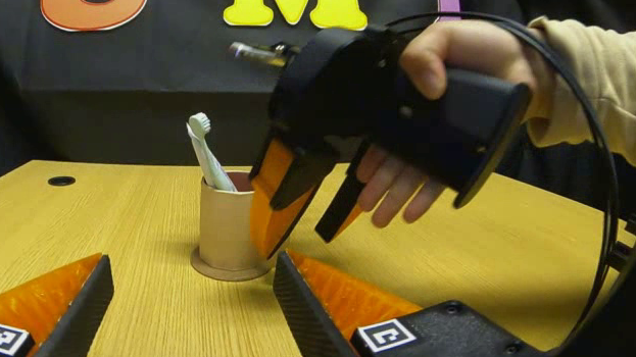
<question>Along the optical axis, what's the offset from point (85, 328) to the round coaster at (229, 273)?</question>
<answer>0.204 metres</answer>
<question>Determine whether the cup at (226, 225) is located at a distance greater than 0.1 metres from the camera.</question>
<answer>yes</answer>
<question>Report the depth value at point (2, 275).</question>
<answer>0.180 metres</answer>
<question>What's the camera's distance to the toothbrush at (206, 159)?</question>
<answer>0.287 metres</answer>
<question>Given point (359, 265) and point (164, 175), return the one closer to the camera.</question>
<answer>point (359, 265)</answer>
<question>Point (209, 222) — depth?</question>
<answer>0.298 metres</answer>
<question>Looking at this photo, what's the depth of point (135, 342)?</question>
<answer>0.182 metres</answer>
